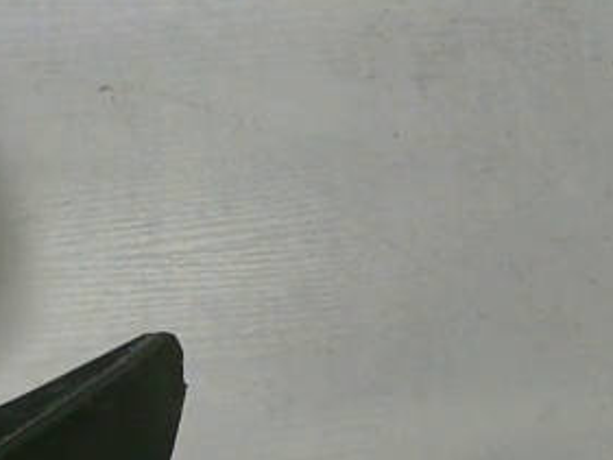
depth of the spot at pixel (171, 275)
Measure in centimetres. About 33.4 cm.
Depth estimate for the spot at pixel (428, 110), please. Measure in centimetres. Approximately 35.5 cm.
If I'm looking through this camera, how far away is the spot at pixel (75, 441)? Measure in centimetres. It's 11.4 cm away.
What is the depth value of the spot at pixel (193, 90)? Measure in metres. 0.347 m or so.
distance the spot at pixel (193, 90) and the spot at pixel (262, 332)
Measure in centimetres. Somewhere around 9.8 cm.
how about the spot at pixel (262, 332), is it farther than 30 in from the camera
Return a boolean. false
